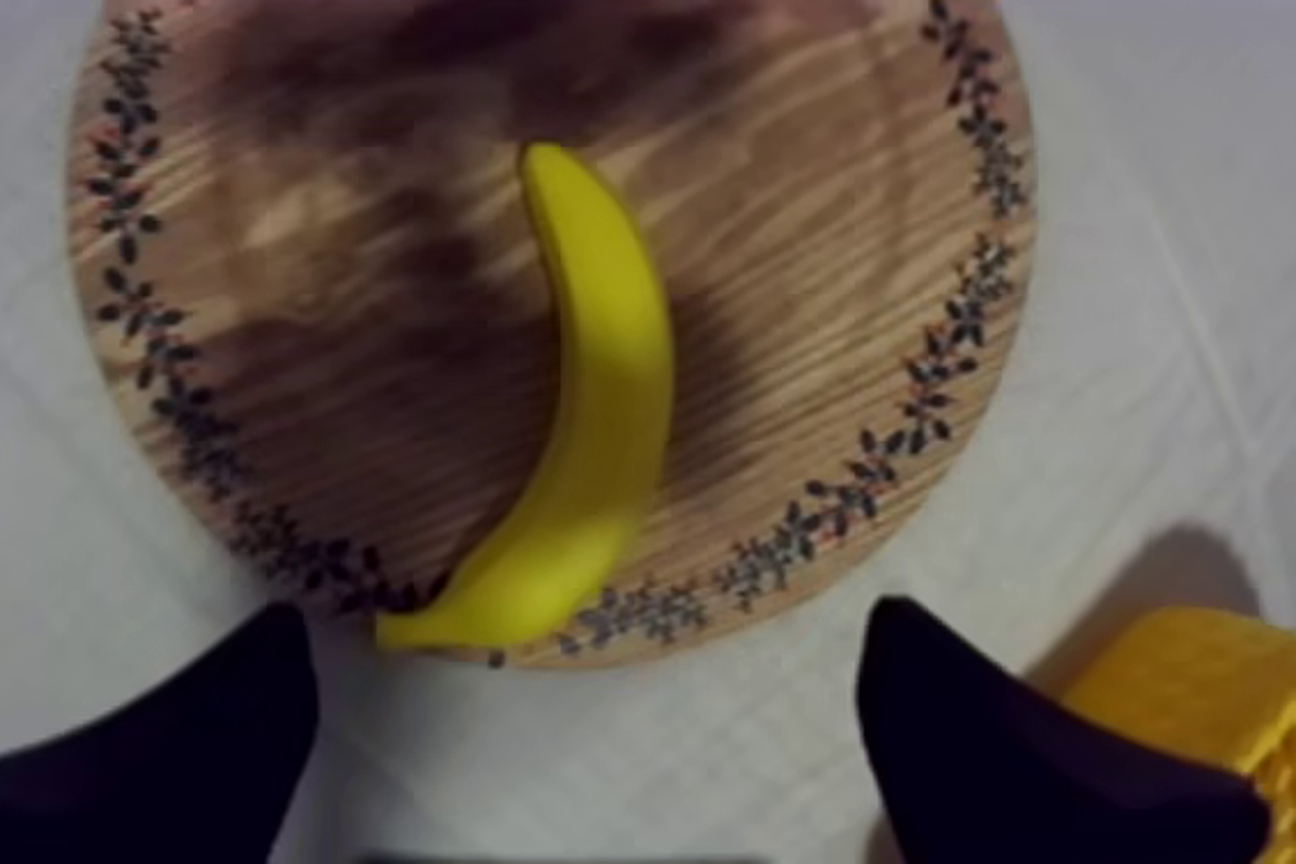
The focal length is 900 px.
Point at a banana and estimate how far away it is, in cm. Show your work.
Location: (541, 566)
Edges: (488, 647), (624, 209)
Span in the image = √((624 − 488)² + (647 − 209)²) = 459 px
Actual span ≈ 12.4 cm
Depth = focal length × actual span ÷ span in the image = 900 × 12.4 ÷ 459 = 24.3 cm
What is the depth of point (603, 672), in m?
0.280
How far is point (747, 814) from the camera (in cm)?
30.0
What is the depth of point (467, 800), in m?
0.280
